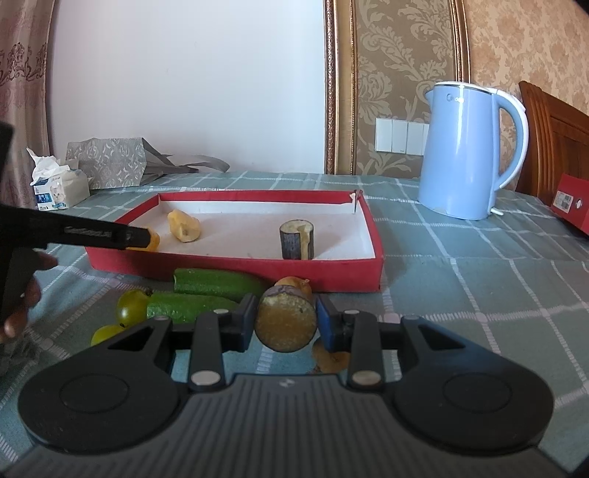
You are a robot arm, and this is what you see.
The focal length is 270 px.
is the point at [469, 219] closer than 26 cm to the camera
no
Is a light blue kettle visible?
yes
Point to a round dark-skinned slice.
[286, 320]
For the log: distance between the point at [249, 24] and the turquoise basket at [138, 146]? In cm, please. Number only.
not visible
